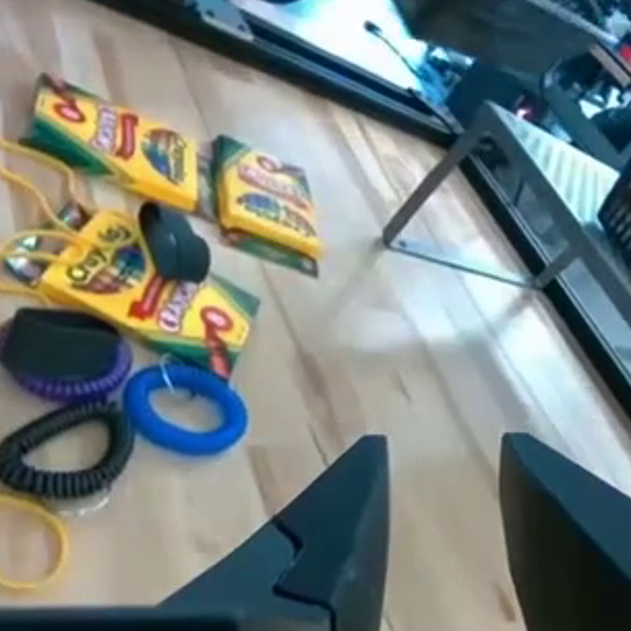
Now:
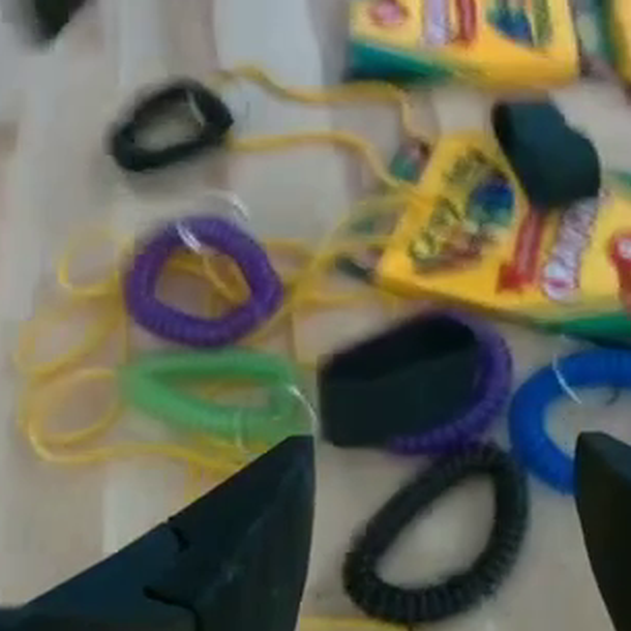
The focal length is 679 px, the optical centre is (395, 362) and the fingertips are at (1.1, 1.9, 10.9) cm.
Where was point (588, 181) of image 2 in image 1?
[201, 271]
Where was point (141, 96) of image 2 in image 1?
out of view
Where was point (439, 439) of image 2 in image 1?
[79, 389]
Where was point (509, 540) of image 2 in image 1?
[117, 463]
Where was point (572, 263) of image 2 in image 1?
[178, 314]
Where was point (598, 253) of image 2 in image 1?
[195, 313]
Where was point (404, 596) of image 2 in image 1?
[40, 479]
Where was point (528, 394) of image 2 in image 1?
[139, 379]
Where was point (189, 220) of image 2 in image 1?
out of view
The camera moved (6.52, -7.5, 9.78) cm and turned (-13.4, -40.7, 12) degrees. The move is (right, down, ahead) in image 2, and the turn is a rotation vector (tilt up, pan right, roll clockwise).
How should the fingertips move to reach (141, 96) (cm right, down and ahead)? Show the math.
In image 1: out of view, so can't triangulate
Depth by eye ≈ 28.3 cm
Right of the camera ≈ -10.7 cm
Down from the camera ≈ -11.2 cm
Offset = (right, down, depth) - fingertips = (-10.7, -11.2, 28.3) - (1.1, 1.9, 10.9) = (-11.8, -13.1, 17.4) cm
If I closed now, would that point be between the fingertips? no
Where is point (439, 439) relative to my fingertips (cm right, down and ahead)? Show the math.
In image 1: (79, 389)
Lens distortion: small
Corrected for the turn = (79, 389) rotated by (13.4, 40.7, -12) degrees = (579, 237)
Disparity in y = 237 - 439 = -202 px
Pixels from centre = 237 - 362 = -125 px
Depth = (focal length * move down - pixels from centre * move ahead) / disparity = (679 * (-7.5) - (-125) * 9.78) / (-202) = (-5092.5 - (-1222.5)) / (-202) = -3870 / (-202) = 19.2 cm
Right of the camera = (x - centre x) * depth / focal length = (439 - 395) * 19.2 / 679 = 1.2 cm
Down from the camera = (y - centre y) * depth / focal length = (439 - 362) * 19.2 / 679 = 2.2 cm
Offset = (right, down, depth) - fingertips = (1.2, 2.2, 19.2) - (1.1, 1.9, 10.9) = (0.1, 0.3, 8.3) cm
If I closed now, would that point be between the fingertips? no
